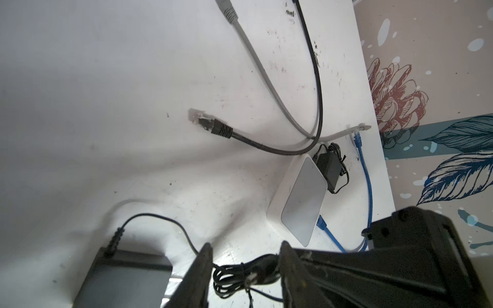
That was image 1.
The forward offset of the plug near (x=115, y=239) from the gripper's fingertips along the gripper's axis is 2.6 centimeters.
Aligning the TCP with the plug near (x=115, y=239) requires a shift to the left.
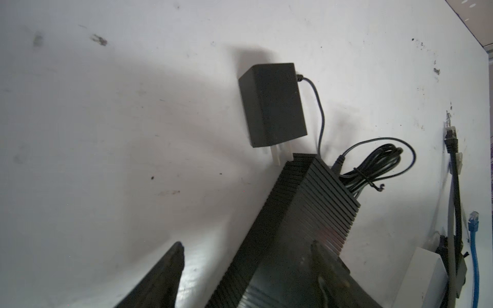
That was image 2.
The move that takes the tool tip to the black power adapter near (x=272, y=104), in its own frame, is 1.9 centimeters to the right, 6.2 centimeters up and 5.1 centimeters forward.
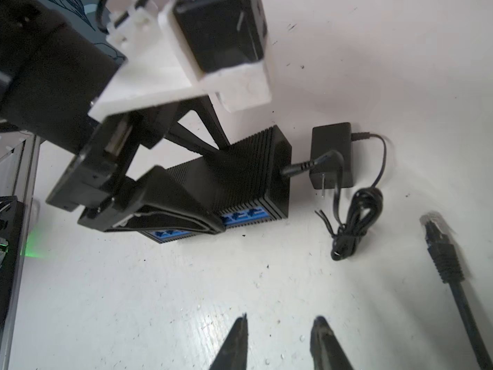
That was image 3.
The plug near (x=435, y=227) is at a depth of 16.1 centimeters.
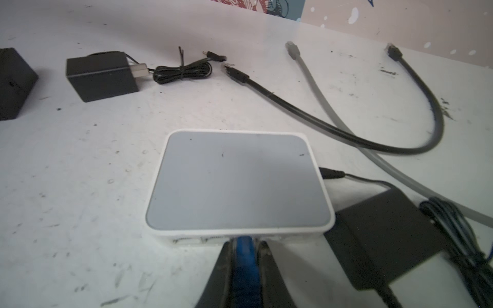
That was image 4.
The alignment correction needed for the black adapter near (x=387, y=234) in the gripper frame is 7.5 centimeters to the right and 1.0 centimeters up.
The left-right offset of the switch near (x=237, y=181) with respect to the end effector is 0.3 centimeters to the left.
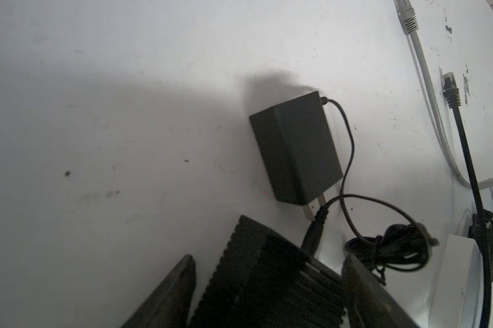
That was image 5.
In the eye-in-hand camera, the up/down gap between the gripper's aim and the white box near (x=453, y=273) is 12.8 centimeters down.
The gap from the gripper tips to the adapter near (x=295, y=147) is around 5.2 centimeters.
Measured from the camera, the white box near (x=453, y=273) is 22.4 centimeters away.
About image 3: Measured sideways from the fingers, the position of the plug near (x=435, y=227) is 10.8 centimeters to the right.
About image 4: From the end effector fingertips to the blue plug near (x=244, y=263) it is 1.4 centimeters.
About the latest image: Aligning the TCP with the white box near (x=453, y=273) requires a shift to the right.
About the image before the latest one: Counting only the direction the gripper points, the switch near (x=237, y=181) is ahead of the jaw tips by 2.4 centimeters.
